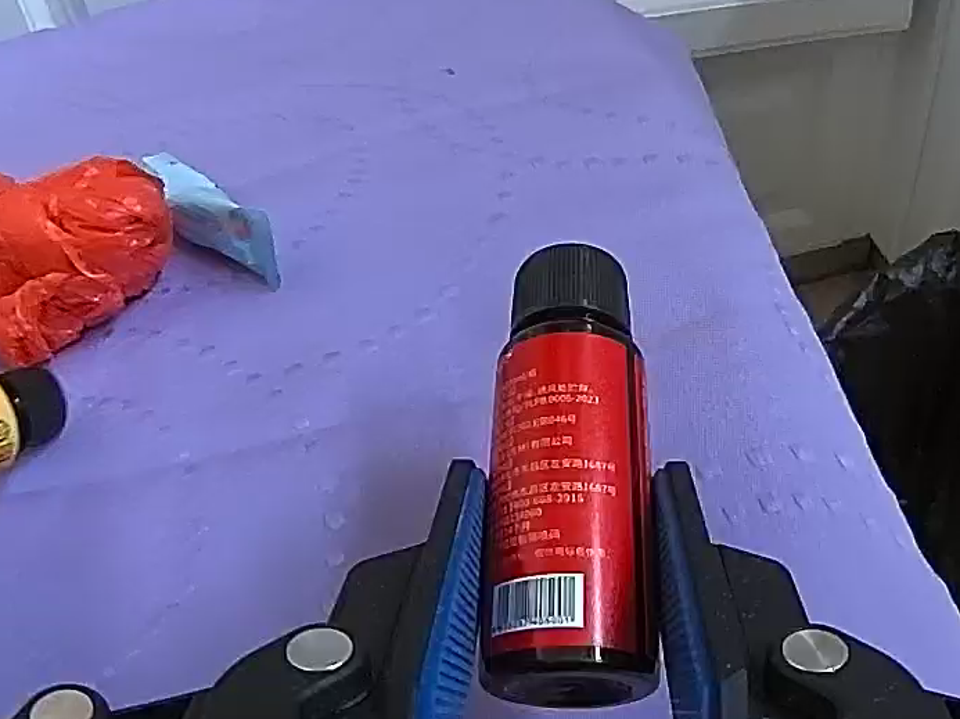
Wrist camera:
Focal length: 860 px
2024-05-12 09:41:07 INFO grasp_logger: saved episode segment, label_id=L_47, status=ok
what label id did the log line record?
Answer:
it recorded L_47
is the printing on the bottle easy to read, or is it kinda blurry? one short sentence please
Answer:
it's a bit soft and grainy, so the small printing is hard to read in places.
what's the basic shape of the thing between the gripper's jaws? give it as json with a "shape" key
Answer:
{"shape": "cylinder"}
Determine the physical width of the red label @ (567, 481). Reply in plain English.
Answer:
Side to side, the width of the red label @ (567, 481) is about 0.021 metres.
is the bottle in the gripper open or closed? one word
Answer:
closed
